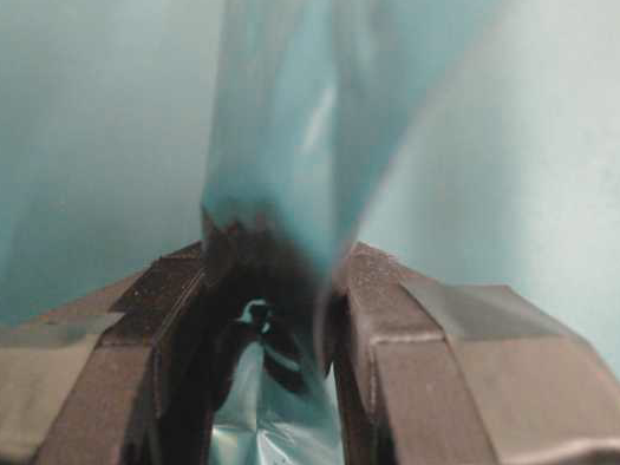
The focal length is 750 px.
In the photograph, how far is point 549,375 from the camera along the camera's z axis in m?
0.076

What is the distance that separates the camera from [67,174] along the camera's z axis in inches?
6.62

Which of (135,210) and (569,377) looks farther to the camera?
(135,210)

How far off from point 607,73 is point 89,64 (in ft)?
0.438

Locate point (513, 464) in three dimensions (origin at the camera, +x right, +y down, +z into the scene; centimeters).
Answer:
(1.7, 2.0, 6.5)

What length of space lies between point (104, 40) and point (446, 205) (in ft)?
0.303

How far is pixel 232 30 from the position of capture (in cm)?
18.8

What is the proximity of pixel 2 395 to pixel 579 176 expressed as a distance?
15.2 cm

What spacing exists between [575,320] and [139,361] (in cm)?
12.1

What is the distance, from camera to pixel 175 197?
0.169 metres

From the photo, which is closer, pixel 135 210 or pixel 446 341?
pixel 446 341

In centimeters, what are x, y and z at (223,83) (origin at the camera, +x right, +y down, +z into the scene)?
(-2.1, -3.7, 18.5)

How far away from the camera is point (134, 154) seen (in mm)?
172

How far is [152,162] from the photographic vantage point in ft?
0.562

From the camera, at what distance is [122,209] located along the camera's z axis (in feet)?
0.546

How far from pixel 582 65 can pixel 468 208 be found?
5.5cm

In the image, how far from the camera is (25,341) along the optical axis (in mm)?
82

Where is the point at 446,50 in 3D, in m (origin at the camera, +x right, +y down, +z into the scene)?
(0.036, -0.048, 0.197)

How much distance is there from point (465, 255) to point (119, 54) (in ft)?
0.314

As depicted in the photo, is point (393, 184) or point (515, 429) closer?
point (515, 429)

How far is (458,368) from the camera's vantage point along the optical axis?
0.078 m
